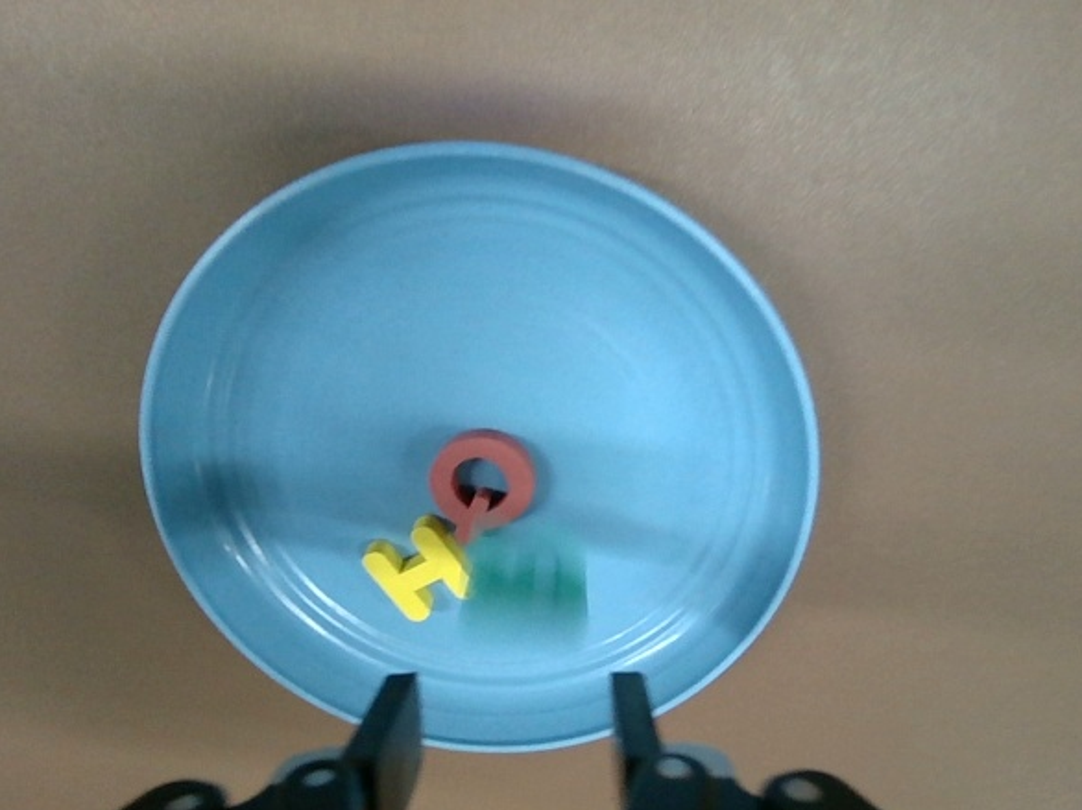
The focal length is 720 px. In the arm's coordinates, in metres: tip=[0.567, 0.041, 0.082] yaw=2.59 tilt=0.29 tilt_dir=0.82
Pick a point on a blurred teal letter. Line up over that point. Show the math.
Blurred teal letter: at (528, 583)
Going straight down, the gripper lands at: (540, 535)
Gap right in the picture: about -0.004 m
Gap up in the picture: about -0.019 m
Picture right, in the arm's axes = (cos(yaw), sin(yaw)) = (cos(2.59), sin(2.59)) = (-0.852, 0.524)
Picture up, in the arm's axes = (-sin(yaw), cos(yaw)) = (-0.524, -0.852)
Move = gap right * picture right + gap up * picture up = -0.004 * (-0.852, 0.524) + (-0.019) * (-0.524, -0.852) = (0.013, 0.014) m
New position = tip + move = (0.567, 0.041) + (0.013, 0.014) = (0.580, 0.055) m
Length of the move = sqrt(0.013^2 + 0.014^2) = 0.019 m
Already lined up (within 0.02 m)? 0.019 < 0.02, so yes
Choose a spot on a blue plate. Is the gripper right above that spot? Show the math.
Blue plate: at (338, 334)
Going straight down, the gripper lands at: (540, 535)
Gap right in the picture: about -0.057 m
Gap up in the picture: about 0.068 m
Picture right, in the arm's axes = (cos(yaw), sin(yaw)) = (cos(2.59), sin(2.59)) = (-0.852, 0.524)
Picture up, in the arm's axes = (-sin(yaw), cos(yaw)) = (-0.524, -0.852)
Move = gap right * picture right + gap up * picture up = -0.057 * (-0.852, 0.524) + 0.068 * (-0.524, -0.852) = (0.013, -0.088) m
New position = tip + move = (0.567, 0.041) + (0.013, -0.088) = (0.580, -0.047) m
Length of the move = sqrt(0.013^2 + (-0.088)^2) = 0.089 m
Lined up (within 0.02 m)? 0.089 >= 0.02, so no
